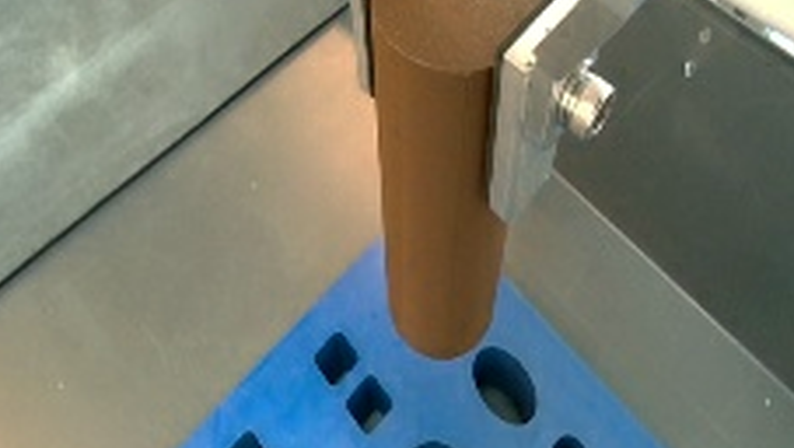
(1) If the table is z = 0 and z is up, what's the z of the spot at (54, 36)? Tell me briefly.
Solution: It's 3.1 inches up.
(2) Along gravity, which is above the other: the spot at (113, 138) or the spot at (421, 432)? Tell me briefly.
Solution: It's the spot at (421, 432).
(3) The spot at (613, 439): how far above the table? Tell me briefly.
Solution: Its height is 2.0 inches.
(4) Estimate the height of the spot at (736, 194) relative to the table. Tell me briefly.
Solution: Its height is 3.5 inches.
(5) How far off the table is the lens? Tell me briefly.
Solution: It's 14.9 inches up.
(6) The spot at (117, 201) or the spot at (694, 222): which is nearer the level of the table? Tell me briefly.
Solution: It's the spot at (117, 201).
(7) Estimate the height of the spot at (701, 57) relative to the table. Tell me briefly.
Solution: It's 5.6 inches up.
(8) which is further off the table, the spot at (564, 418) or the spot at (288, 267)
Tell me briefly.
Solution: The spot at (564, 418) is higher.
